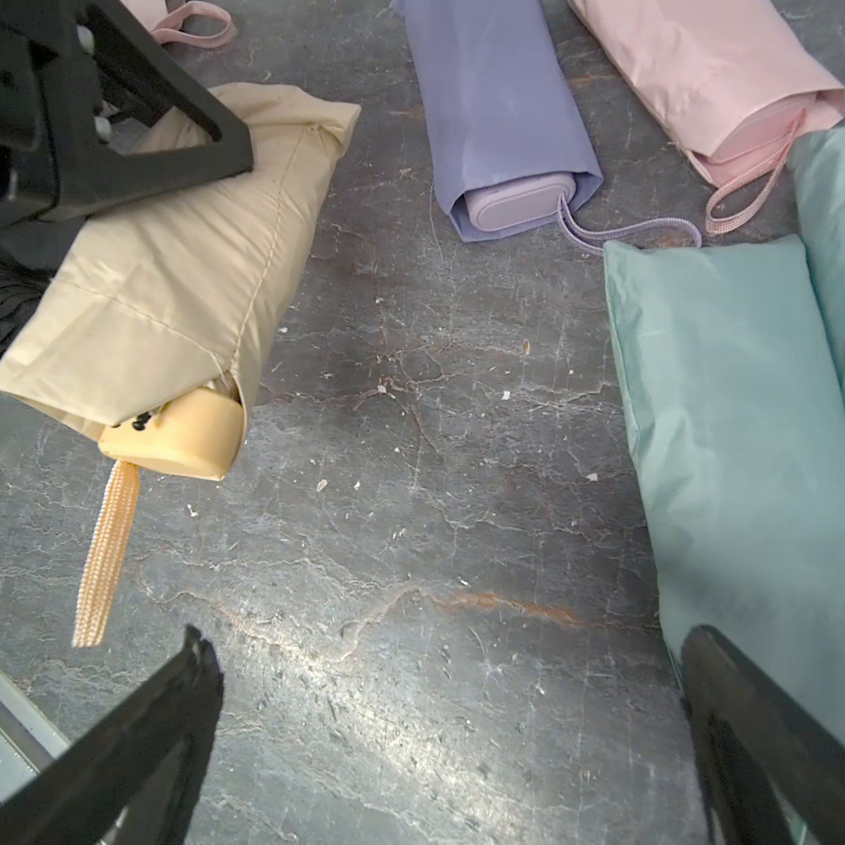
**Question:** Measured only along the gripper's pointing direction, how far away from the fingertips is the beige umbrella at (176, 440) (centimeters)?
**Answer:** Approximately 6.9 centimetres

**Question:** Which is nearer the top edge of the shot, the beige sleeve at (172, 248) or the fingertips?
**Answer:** The beige sleeve at (172, 248)

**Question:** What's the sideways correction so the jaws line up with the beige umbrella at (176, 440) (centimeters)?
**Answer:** 8.7 centimetres left

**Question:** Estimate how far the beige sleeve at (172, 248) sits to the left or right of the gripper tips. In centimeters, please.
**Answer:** 9.3 centimetres left

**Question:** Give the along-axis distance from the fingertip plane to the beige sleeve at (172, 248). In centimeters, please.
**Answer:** Approximately 10.3 centimetres

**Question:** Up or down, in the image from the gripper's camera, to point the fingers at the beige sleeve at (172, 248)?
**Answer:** Up

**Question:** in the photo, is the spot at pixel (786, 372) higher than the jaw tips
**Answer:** Yes

